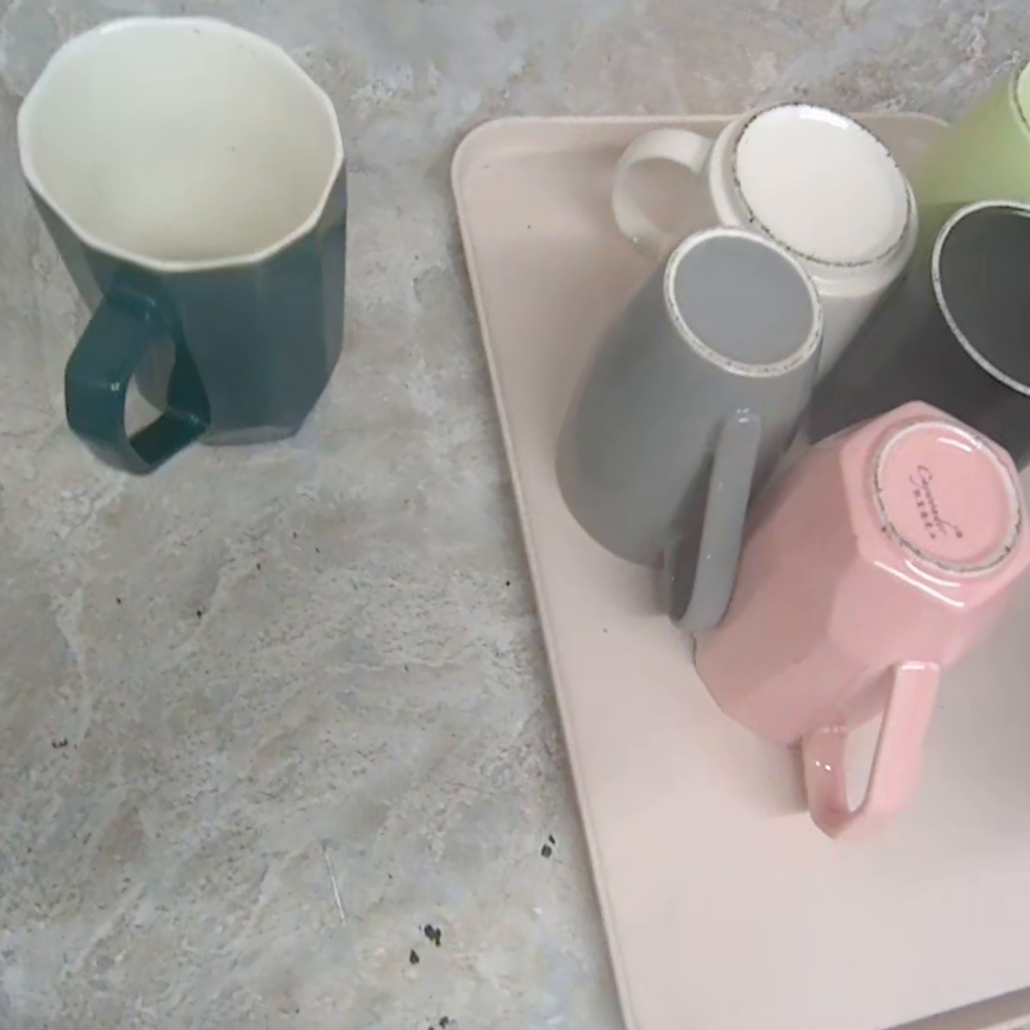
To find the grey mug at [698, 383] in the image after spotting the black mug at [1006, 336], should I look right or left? left
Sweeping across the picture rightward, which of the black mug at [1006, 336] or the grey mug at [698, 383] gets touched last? the black mug
